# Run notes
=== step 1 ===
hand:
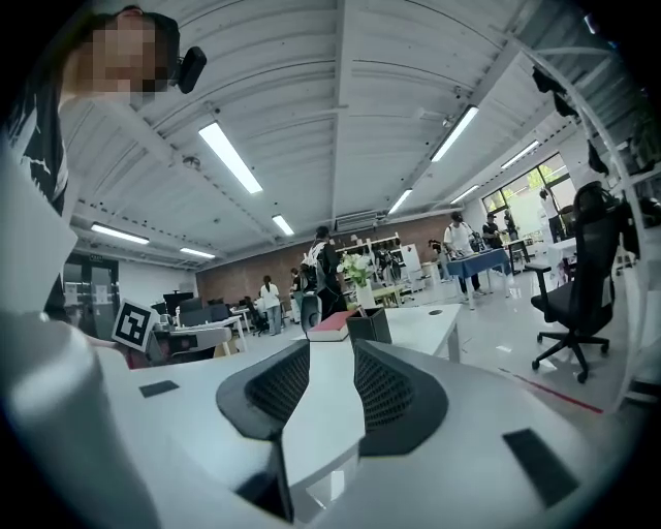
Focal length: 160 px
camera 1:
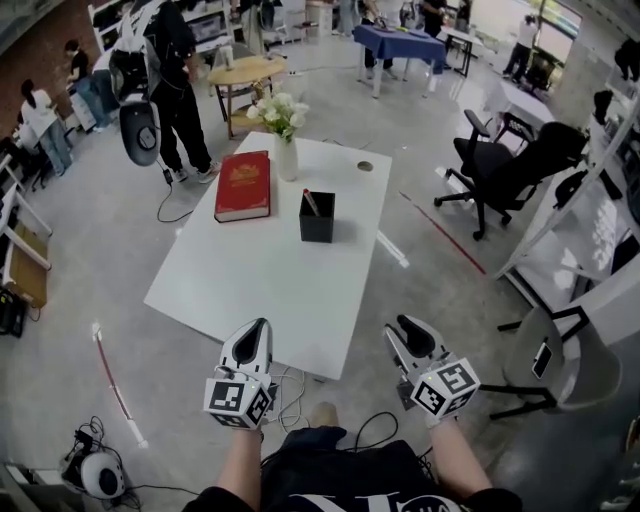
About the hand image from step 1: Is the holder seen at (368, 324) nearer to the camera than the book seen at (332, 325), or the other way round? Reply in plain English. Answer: Checking the book seen at (332, 325) against the holder seen at (368, 324), the one with less depth is the holder.
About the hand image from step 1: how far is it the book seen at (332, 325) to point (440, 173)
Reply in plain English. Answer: Point (440, 173) lies at a distance from the book seen at (332, 325) of about 443 cm.
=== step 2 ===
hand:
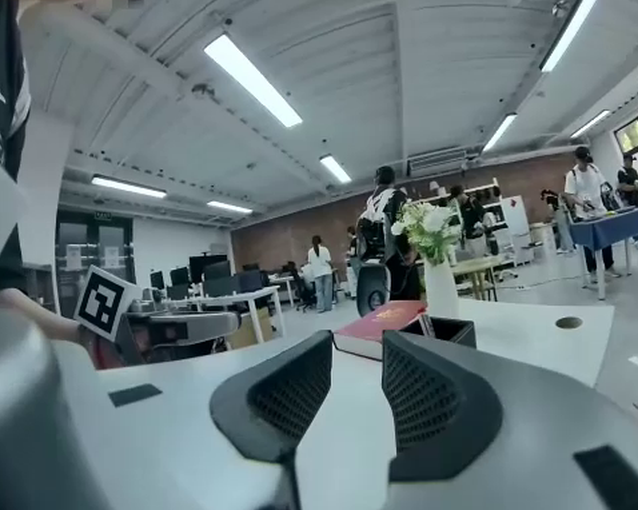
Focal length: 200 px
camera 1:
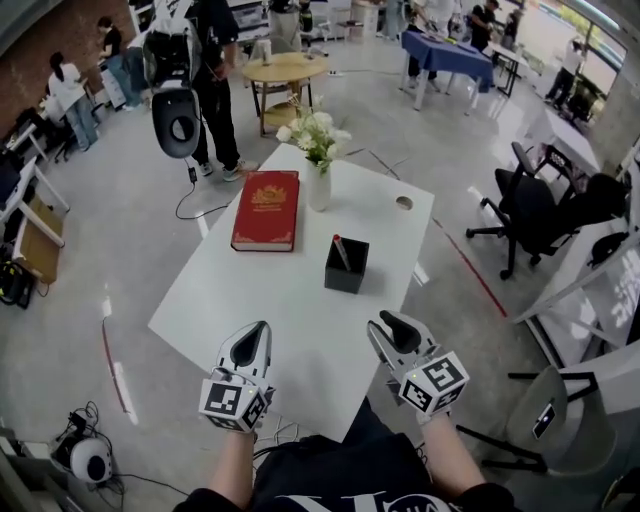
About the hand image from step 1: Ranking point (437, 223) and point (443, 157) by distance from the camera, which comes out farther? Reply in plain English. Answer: Out of point (437, 223) and point (443, 157), the one further from the camera is point (437, 223).
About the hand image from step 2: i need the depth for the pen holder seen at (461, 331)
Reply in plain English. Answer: Seen from the camera, the pen holder seen at (461, 331) lies at a depth of 20 cm.
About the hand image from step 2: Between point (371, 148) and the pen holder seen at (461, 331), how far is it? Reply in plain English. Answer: In the real scene, the pen holder seen at (461, 331) and point (371, 148) are separated by 383 cm, point to point.
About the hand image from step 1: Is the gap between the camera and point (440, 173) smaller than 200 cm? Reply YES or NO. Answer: NO.
